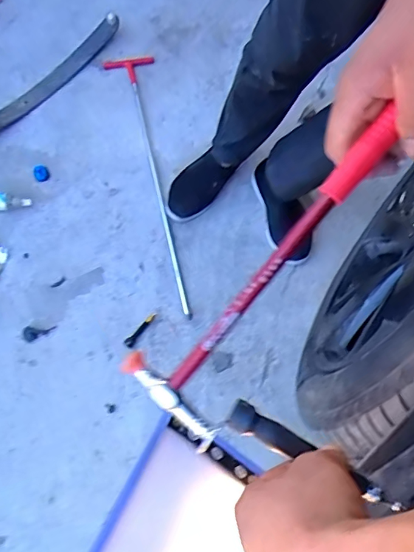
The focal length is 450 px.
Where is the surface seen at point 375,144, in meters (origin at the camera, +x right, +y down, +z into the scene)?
(0.113, -0.088, 0.307)

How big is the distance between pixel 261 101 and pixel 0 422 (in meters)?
0.788

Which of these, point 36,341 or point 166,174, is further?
point 166,174

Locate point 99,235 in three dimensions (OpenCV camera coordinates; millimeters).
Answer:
(-245, -92, 1018)

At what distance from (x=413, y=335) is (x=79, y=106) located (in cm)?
97.7

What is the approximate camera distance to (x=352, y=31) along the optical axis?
23.40 inches

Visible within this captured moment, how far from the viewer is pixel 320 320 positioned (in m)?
0.917

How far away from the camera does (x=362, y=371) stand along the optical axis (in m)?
0.518

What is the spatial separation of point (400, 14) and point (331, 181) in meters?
0.111

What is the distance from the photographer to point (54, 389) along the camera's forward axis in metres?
0.909

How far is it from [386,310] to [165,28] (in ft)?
3.721

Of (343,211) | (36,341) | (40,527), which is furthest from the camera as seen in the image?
(343,211)

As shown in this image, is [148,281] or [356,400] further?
[148,281]

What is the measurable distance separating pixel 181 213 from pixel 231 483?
0.675 m

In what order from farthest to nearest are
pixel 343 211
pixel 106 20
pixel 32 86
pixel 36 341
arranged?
1. pixel 106 20
2. pixel 32 86
3. pixel 343 211
4. pixel 36 341

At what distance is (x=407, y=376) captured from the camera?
44.0 cm

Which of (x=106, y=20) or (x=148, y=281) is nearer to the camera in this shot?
(x=148, y=281)

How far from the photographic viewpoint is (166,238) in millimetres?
1027

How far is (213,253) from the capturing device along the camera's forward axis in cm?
104.3

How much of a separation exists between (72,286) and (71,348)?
135 millimetres

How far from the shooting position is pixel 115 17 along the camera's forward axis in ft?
4.193

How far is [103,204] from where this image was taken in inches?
41.04

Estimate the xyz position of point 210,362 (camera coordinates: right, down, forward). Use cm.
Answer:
(0.7, 17.8, 93.6)
